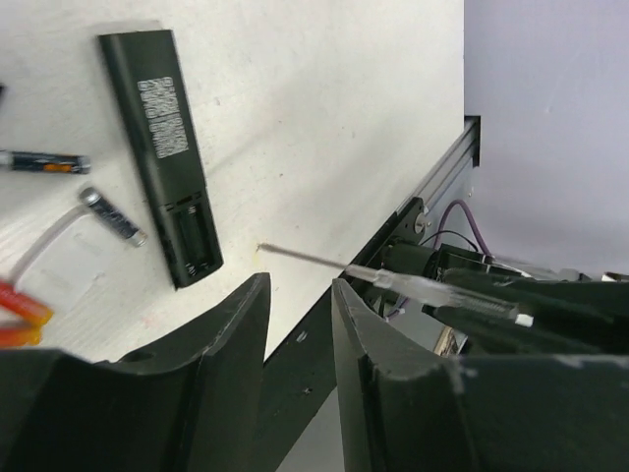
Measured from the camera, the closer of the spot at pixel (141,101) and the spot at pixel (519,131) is the spot at pixel (141,101).
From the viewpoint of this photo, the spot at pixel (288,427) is 412 mm away.
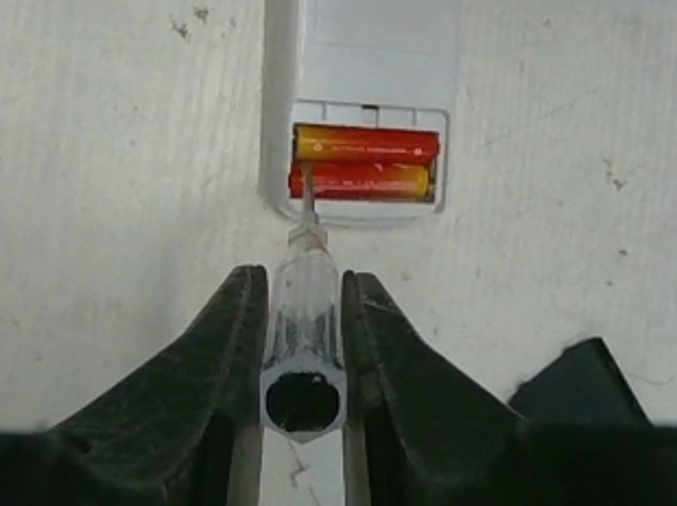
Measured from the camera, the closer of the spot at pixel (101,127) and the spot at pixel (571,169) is the spot at pixel (101,127).
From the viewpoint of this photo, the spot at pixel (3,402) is 239 mm away.
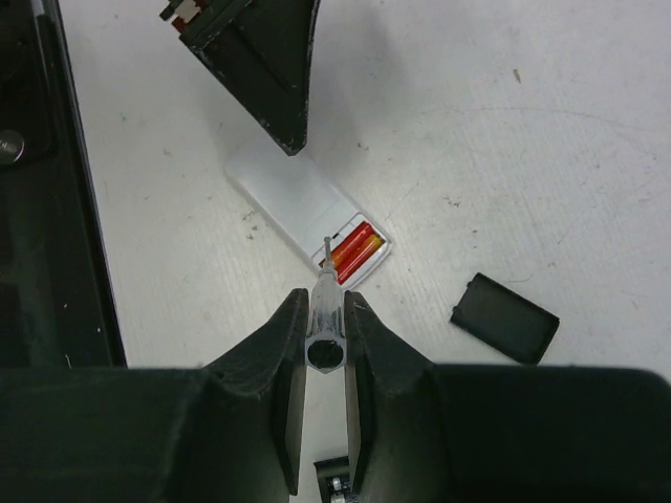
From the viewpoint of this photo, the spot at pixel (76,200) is 328 mm away.
